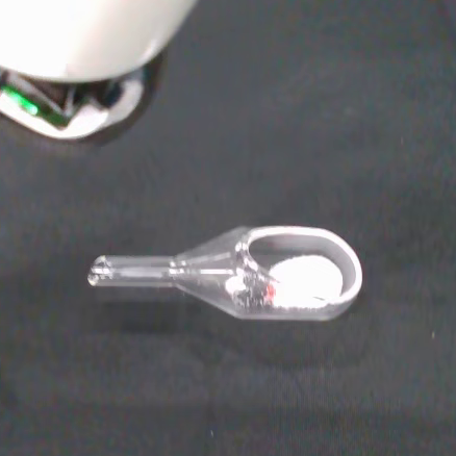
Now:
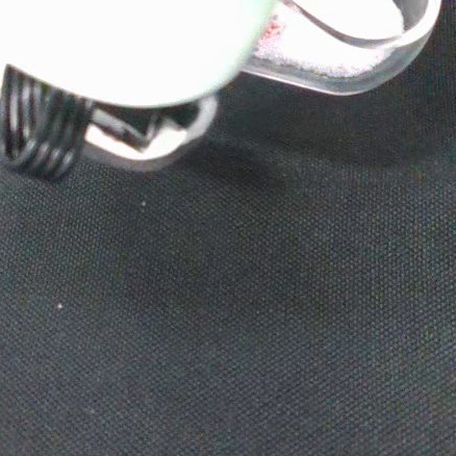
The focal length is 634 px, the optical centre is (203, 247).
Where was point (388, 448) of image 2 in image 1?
out of view
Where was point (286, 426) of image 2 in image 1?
out of view
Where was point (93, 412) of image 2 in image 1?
out of view
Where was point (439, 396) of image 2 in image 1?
out of view
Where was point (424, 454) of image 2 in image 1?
out of view
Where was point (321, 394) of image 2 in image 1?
out of view
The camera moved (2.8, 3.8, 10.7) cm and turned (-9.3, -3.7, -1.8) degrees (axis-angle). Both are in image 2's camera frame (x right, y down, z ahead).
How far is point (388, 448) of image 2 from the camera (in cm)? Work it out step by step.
Same point in image 1: out of view, so can't triangulate
Depth: about 10.2 cm
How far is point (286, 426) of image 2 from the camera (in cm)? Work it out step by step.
Same point in image 1: out of view, so can't triangulate
Depth: about 10.5 cm
